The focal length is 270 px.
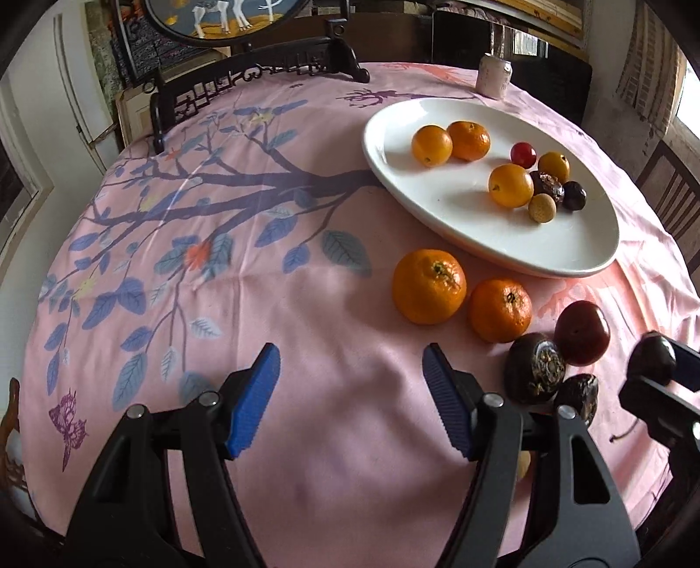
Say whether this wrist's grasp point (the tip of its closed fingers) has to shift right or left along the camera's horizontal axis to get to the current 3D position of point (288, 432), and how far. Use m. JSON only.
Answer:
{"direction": "left", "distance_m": 0.030}

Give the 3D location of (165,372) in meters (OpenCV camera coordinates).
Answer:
(-0.112, 0.058, 0.128)

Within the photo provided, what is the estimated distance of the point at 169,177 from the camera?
251mm

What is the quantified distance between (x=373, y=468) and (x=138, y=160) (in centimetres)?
48.2

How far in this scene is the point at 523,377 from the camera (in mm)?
106

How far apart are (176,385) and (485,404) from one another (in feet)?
0.51

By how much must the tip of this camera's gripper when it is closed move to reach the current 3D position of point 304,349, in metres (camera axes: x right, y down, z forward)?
(-0.024, 0.004, 0.008)

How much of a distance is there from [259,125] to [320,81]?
0.21m

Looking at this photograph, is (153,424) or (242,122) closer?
(153,424)

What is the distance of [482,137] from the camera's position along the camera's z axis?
200 millimetres

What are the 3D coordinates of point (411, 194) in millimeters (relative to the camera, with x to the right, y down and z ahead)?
(46, -63, 192)

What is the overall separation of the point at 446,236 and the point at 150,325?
0.20 metres

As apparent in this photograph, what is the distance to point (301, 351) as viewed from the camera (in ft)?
0.45

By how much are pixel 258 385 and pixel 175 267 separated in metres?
0.14

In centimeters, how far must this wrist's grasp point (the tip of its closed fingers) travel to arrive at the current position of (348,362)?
1.0

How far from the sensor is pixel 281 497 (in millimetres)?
94

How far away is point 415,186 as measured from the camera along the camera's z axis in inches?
7.84

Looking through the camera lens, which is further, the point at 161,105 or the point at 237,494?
the point at 161,105

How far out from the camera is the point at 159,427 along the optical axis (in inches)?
2.38

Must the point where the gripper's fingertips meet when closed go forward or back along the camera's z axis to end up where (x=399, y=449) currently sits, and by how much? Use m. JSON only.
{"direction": "back", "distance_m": 0.022}

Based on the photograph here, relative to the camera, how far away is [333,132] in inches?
10.21

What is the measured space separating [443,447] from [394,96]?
1.372 feet

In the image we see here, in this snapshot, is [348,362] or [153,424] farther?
[348,362]

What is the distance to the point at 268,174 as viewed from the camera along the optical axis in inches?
8.92

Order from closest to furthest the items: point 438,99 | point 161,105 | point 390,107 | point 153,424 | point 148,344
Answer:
point 153,424, point 148,344, point 390,107, point 438,99, point 161,105

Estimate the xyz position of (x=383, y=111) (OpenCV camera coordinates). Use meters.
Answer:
(0.032, -0.162, 0.225)

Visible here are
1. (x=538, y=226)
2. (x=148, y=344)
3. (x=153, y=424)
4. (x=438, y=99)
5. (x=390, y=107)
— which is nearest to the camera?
(x=153, y=424)
